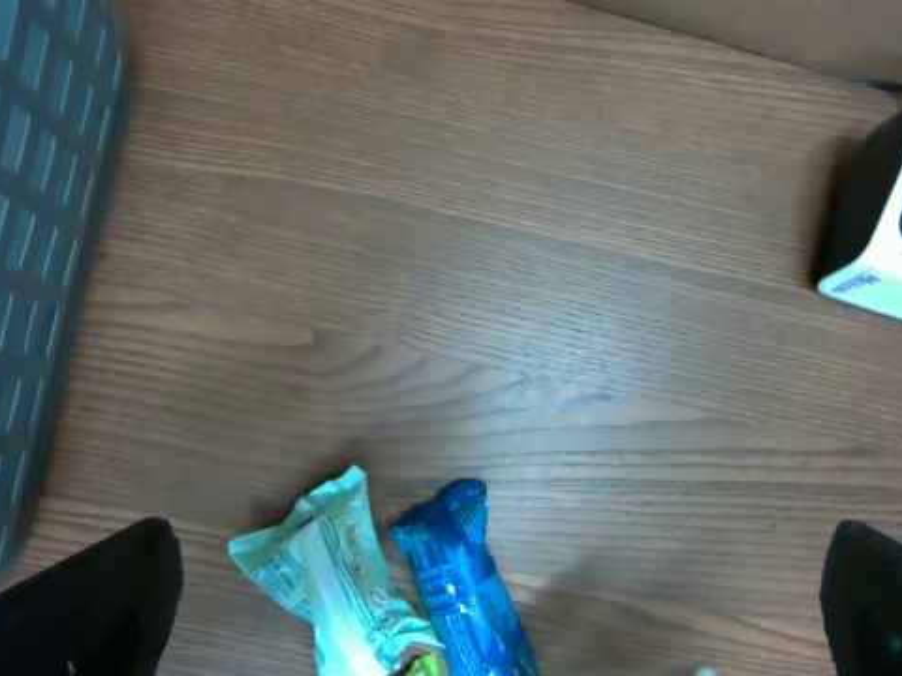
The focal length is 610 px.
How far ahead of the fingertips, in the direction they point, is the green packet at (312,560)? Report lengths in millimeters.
160
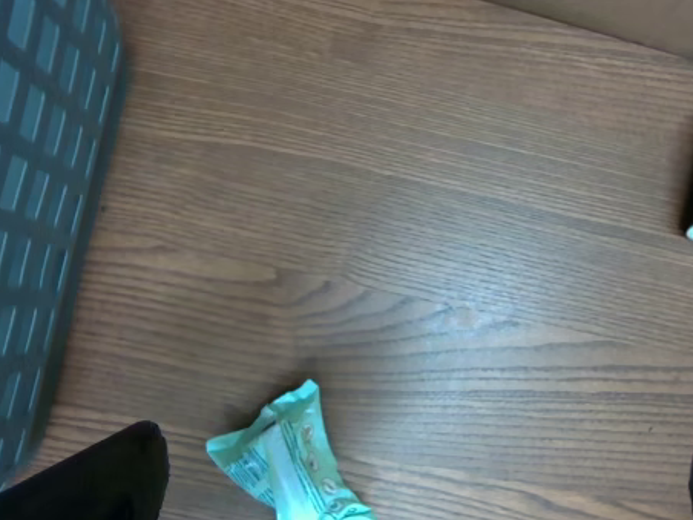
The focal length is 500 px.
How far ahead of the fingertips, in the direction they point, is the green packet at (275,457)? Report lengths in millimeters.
159
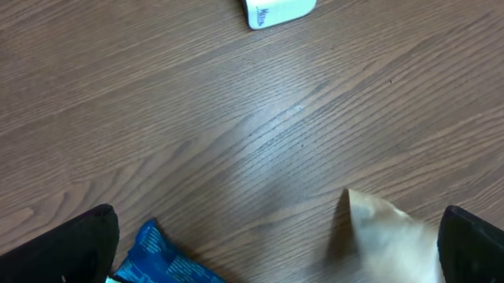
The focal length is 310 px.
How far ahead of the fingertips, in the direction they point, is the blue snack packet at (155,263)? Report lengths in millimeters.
138
